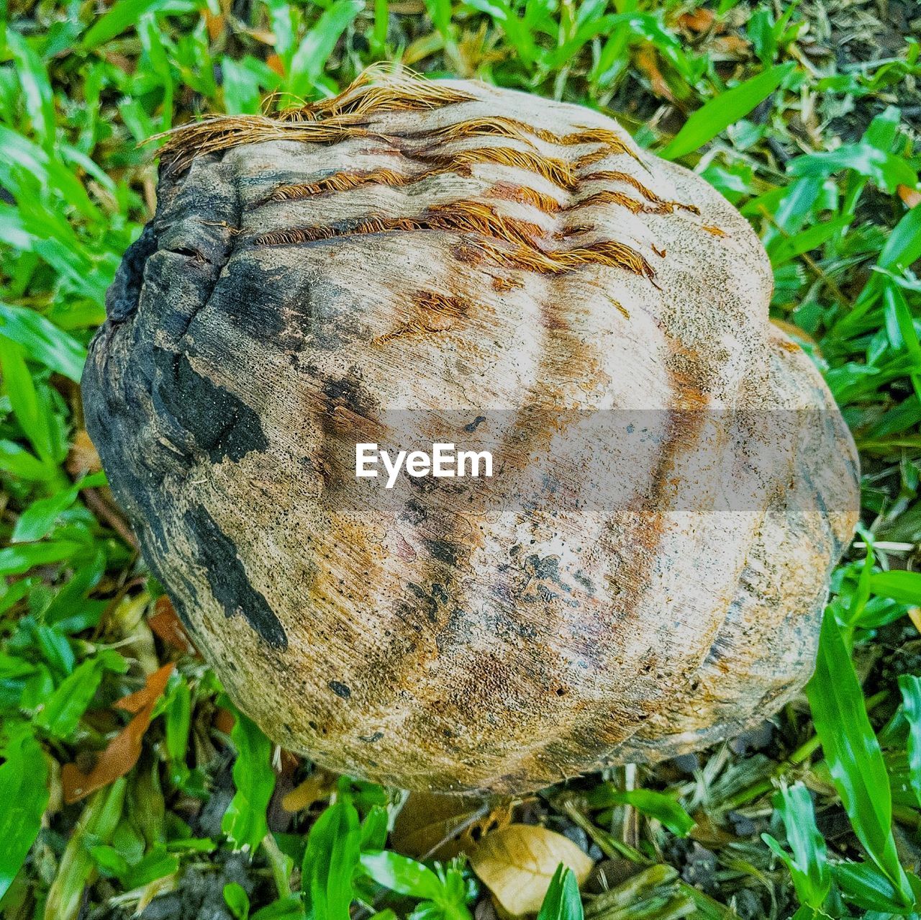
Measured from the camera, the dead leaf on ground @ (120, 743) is 362 millimeters away.
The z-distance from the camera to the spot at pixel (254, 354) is 261 millimeters.
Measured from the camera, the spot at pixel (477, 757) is 274 millimeters away.
